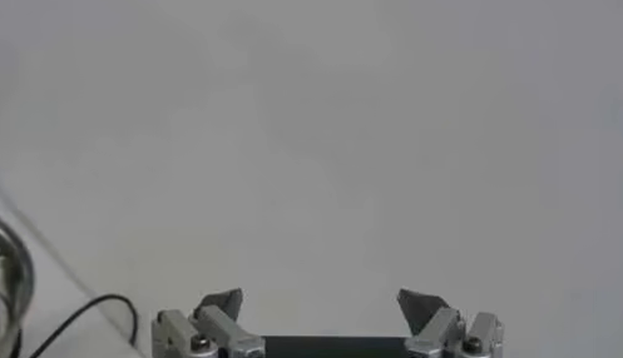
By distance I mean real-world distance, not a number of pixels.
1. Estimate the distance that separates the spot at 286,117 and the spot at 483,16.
7.8 in or so.
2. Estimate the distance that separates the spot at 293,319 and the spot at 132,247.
10.9 in or so.
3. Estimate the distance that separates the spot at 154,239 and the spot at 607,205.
19.5 in or so.
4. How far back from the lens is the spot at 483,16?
13.3 in.
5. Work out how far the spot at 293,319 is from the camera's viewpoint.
Roughly 17.2 in.
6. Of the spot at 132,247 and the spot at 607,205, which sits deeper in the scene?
The spot at 132,247 is more distant.
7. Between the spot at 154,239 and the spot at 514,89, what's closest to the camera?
That's the spot at 514,89.
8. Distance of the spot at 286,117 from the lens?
That's 16.9 in.
